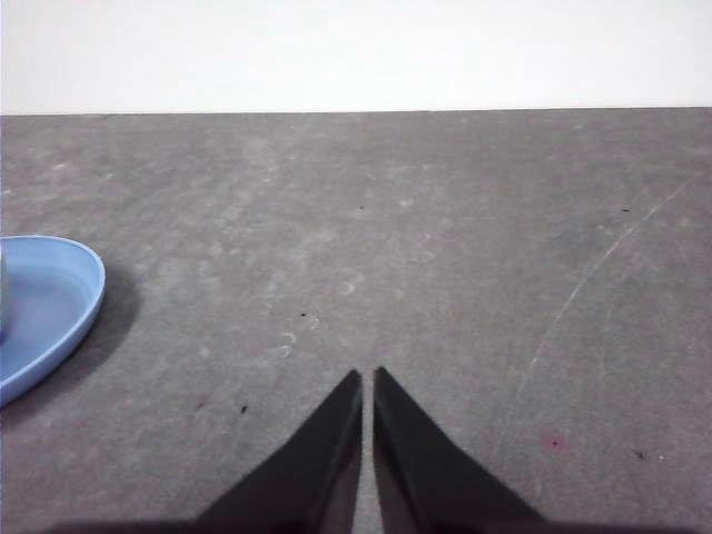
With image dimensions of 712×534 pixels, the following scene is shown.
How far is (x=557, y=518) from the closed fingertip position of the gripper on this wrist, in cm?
14.4

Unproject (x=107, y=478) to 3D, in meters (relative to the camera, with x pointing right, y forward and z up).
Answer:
(-0.122, 0.239, -0.102)

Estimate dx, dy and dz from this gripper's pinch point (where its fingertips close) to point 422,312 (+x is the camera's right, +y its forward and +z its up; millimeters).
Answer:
(37, 210, -1)

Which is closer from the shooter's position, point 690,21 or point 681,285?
point 681,285

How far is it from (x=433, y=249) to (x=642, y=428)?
0.195 m

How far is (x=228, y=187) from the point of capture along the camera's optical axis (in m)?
0.519

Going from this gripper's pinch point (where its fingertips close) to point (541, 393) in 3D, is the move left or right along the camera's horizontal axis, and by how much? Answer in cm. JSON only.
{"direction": "right", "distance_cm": 9.4}

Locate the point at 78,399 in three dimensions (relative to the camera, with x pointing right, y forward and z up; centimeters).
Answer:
(-16.0, 28.2, -7.5)

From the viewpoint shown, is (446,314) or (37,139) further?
(37,139)

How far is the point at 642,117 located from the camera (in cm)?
62.9

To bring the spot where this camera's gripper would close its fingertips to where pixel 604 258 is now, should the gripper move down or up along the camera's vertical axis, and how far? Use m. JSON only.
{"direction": "up", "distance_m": 0.035}

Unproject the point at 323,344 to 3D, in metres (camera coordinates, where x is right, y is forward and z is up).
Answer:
(-0.026, 0.312, -0.049)

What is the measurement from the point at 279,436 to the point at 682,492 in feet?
0.610

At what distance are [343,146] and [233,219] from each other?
7.89 inches

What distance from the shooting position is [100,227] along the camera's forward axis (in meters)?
0.458

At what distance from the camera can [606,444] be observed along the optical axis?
242 millimetres

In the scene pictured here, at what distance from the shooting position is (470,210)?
0.450 metres

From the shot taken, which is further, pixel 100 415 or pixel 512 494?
pixel 100 415

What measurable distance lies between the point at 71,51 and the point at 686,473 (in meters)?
0.845

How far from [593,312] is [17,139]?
0.737 m

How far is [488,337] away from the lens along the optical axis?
1.016 feet

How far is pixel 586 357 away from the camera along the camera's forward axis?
0.292 metres

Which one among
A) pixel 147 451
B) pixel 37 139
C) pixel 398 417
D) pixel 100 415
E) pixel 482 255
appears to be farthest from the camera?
pixel 37 139

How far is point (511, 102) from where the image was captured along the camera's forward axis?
67.9cm

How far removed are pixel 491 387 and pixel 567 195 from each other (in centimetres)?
26.0

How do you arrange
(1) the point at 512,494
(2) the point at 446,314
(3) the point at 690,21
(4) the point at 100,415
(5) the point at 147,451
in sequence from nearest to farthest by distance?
(1) the point at 512,494 < (5) the point at 147,451 < (4) the point at 100,415 < (2) the point at 446,314 < (3) the point at 690,21

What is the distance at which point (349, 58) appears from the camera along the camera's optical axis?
0.673 metres
